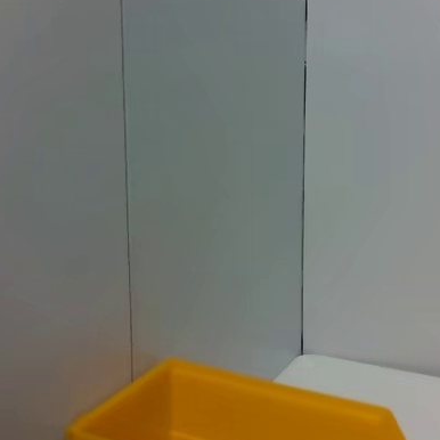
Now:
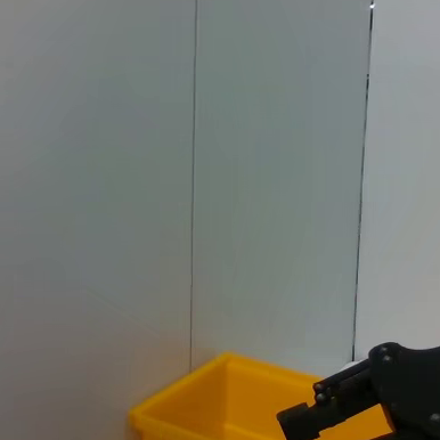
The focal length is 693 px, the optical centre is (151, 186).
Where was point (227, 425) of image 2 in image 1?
[173, 432]
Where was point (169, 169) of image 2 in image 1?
[100, 171]
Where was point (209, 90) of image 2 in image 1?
[140, 87]
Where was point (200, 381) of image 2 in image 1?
[143, 389]
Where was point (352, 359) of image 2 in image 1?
[302, 351]
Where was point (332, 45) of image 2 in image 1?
[268, 36]
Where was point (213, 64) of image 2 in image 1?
[143, 60]
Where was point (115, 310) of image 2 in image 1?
[47, 324]
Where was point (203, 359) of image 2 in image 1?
[146, 366]
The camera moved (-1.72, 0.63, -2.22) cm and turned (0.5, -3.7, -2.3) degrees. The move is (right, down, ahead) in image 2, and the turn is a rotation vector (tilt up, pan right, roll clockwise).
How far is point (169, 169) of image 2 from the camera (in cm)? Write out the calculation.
Match in image 1: (100, 171)
Lens distortion: small
With the camera's turn undone = (100, 171) rotated by (-0.5, 3.7, 2.3) degrees = (145, 176)
Disparity in x = 145 - 169 = -24 px
Pixels from centre = 145 - 151 = -6 px
Depth = (focal length * move right - pixels from centre * move ahead) / disparity = (693 * (-1.72) - (-6) * (-2.22)) / (-24) = (-1191.96 - 13.32) / (-24) = -1205.28 / (-24) = 50.2 cm
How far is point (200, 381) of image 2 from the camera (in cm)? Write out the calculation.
Match in image 1: (143, 389)
Lens distortion: small
With the camera's turn undone = (143, 389) rotated by (-0.5, 3.7, 2.3) degrees = (180, 396)
Disparity in x = 180 - 200 = -20 px
Pixels from centre = 180 - 151 = 29 px
Depth = (focal length * move right - pixels from centre * move ahead) / disparity = (693 * (-1.72) - 29 * (-2.22)) / (-20) = (-1191.96 - (-64.38)) / (-20) = -1127.58 / (-20) = 56.4 cm
